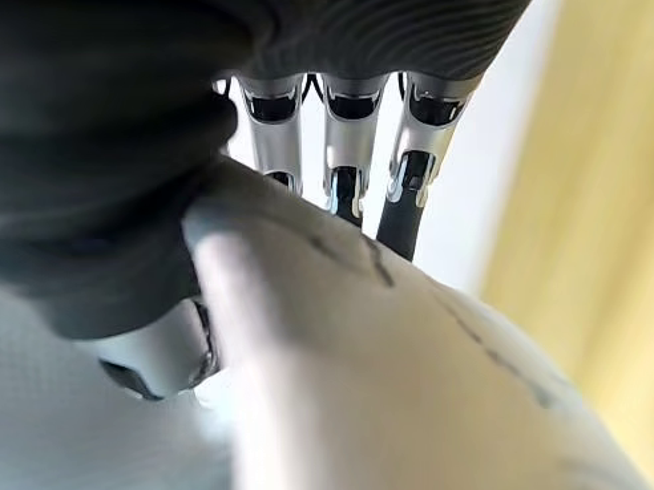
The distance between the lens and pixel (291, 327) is 6 centimeters.
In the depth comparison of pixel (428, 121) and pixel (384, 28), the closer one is pixel (384, 28).
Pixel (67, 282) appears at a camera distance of 5 centimeters.
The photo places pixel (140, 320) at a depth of 7 centimeters.
